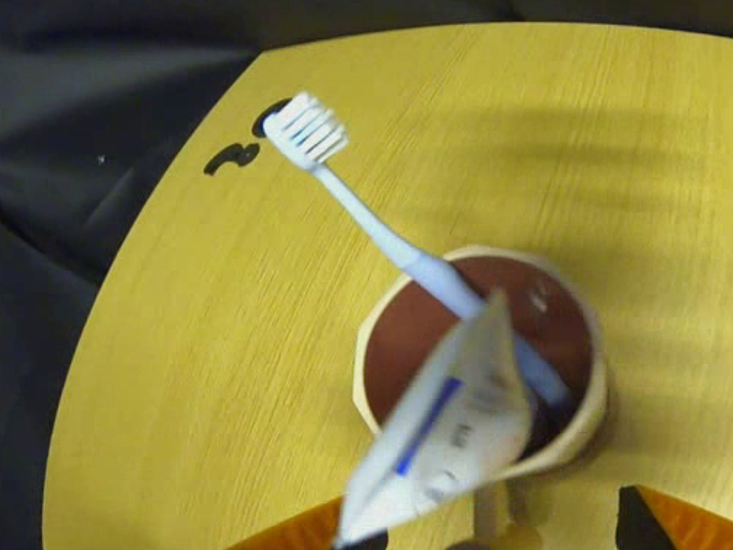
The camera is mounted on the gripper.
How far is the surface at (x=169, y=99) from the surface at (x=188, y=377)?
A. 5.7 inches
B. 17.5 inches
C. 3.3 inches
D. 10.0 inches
B.
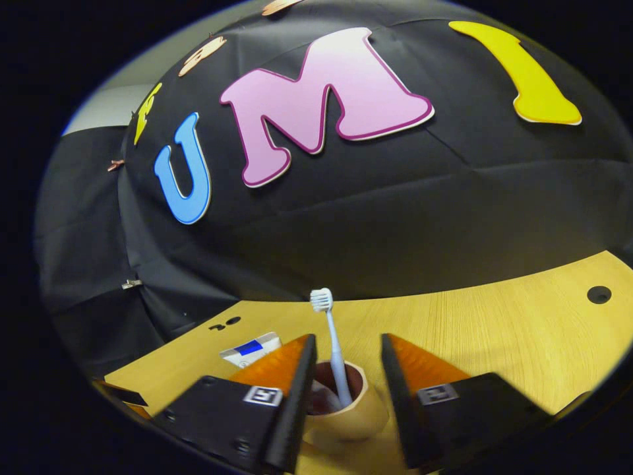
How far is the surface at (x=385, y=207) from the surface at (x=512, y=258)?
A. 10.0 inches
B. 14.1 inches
A.
